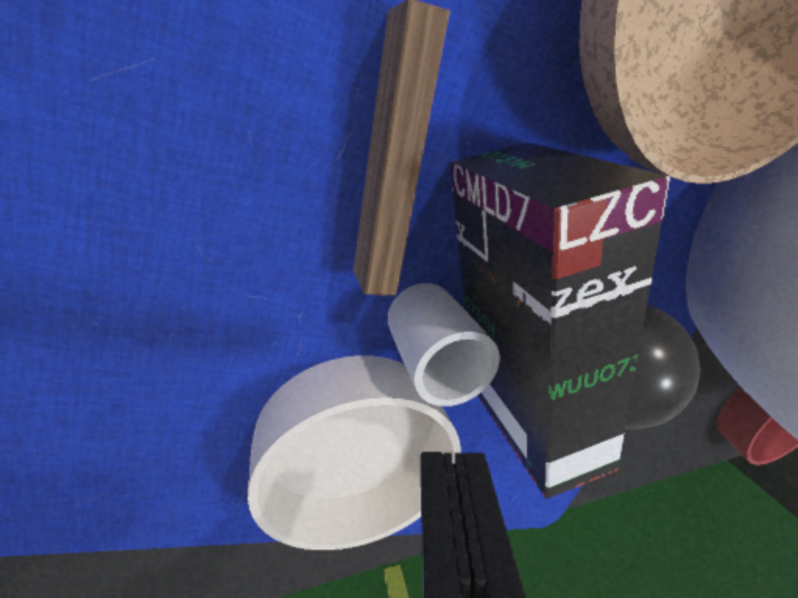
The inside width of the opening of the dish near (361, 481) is 8.2 centimeters.
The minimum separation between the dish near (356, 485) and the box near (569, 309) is 2.0 centimeters.
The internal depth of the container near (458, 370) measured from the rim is 3.1 centimeters.
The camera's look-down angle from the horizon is 57°.
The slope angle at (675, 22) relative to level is 0°.
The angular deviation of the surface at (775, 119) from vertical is 13°.
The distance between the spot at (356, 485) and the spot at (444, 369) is 8.9 centimeters.
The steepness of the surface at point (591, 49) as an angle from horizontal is 77°.
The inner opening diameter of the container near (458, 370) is 2.6 centimeters.
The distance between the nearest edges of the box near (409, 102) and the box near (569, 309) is 1.8 centimeters.
